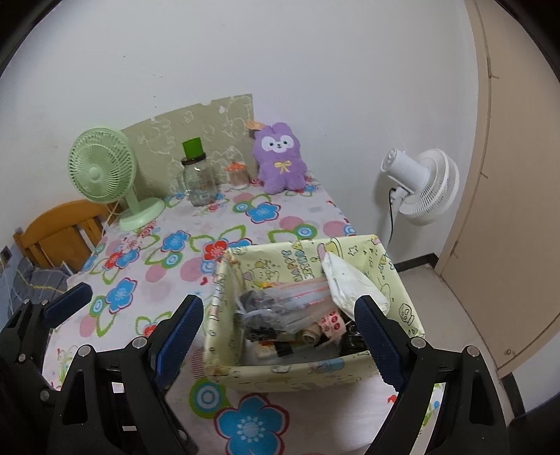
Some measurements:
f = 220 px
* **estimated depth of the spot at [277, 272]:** 0.276 metres.
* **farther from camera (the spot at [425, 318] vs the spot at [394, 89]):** The spot at [425, 318].
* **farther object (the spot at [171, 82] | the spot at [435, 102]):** The spot at [435, 102].
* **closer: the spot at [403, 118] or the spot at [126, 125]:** The spot at [126, 125].
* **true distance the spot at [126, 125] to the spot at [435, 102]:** 1.152 metres.
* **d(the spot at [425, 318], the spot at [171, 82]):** 1.512 metres.
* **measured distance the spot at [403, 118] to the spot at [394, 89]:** 0.121 metres.
